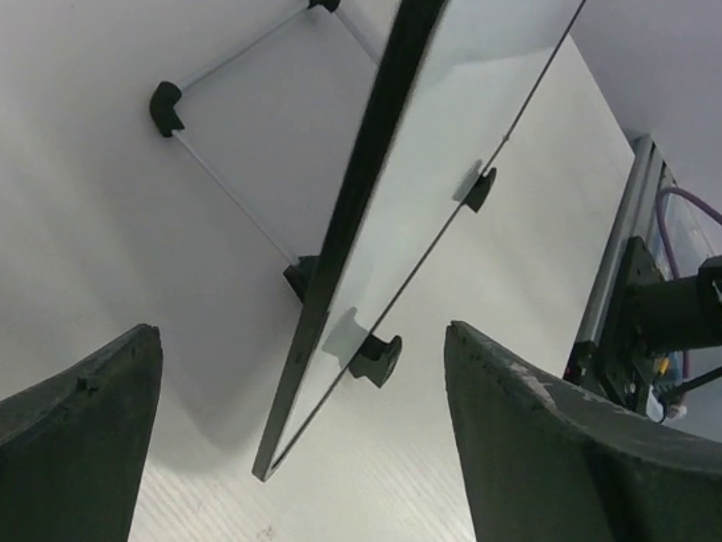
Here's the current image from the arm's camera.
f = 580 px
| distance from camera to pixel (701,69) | 67.8 centimeters |
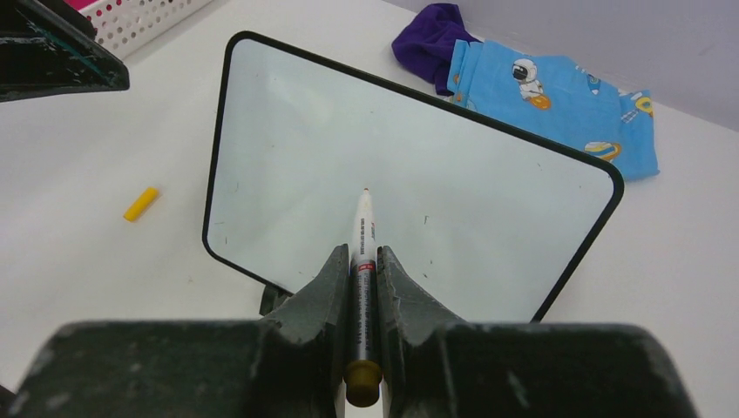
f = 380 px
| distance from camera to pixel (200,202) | 41.8 centimeters |
